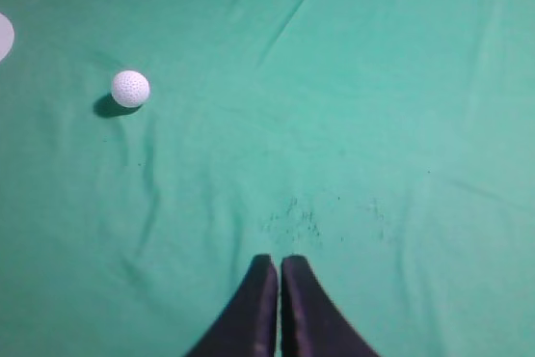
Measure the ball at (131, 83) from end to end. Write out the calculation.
Actual size ≈ 3.9 cm
Opposite edges: (131, 70), (131, 107)
Apparent size = 107 − 70 = 37 px
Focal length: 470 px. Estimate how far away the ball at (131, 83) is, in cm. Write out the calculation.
Distance = focal length × actual size ÷ apparent size = 470 × 3.9 ÷ 37 = 49.5 cm
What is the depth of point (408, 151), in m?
0.48
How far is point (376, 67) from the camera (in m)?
0.56
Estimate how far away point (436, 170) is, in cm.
47.0
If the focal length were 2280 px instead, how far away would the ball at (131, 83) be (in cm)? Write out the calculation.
Distance = focal length × actual size ÷ apparent size = 2280 × 3.9 ÷ 37 = 240.3 cm
